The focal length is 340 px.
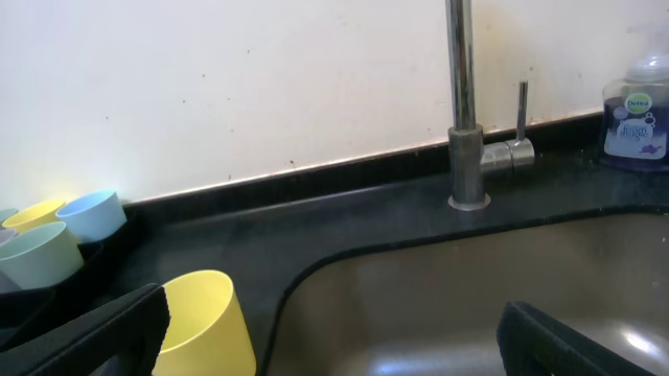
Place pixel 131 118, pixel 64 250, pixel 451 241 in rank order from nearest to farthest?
pixel 451 241 → pixel 64 250 → pixel 131 118

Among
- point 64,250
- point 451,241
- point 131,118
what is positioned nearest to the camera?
point 451,241

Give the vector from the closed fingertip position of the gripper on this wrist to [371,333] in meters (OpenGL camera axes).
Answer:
(0.047, -0.139, -0.320)

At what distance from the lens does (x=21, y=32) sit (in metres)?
0.439

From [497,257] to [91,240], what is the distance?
0.518m

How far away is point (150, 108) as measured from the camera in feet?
1.554

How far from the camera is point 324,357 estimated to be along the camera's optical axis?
0.391 metres

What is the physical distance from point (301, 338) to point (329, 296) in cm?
5.4

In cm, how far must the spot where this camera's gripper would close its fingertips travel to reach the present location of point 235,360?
17.2

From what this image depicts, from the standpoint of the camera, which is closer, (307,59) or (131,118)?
(307,59)

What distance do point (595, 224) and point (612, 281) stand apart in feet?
0.248

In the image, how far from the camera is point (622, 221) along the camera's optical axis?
1.129ft

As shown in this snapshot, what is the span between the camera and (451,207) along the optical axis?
16.01 inches

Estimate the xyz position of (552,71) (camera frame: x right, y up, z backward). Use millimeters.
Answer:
(283, 155, -438)

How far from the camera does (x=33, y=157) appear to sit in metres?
0.513

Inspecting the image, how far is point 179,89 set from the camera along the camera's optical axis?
461 mm

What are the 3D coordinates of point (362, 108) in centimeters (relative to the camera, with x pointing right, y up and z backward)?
(3.9, 11.2, -46.0)

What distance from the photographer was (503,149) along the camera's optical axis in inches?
14.46

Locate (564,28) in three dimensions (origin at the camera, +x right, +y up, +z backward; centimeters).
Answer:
(28.5, 20.0, -41.7)

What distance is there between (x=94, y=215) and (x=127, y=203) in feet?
0.247

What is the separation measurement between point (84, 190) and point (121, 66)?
214mm

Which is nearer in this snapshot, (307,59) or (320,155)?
(307,59)

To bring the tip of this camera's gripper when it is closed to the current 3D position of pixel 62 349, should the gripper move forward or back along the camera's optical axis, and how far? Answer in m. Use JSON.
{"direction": "back", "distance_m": 0.034}

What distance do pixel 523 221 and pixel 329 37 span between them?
1.019ft

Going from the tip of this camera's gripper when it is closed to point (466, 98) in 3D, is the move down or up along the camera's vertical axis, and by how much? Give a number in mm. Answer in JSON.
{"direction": "up", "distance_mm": 131}

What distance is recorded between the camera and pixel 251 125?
478 mm
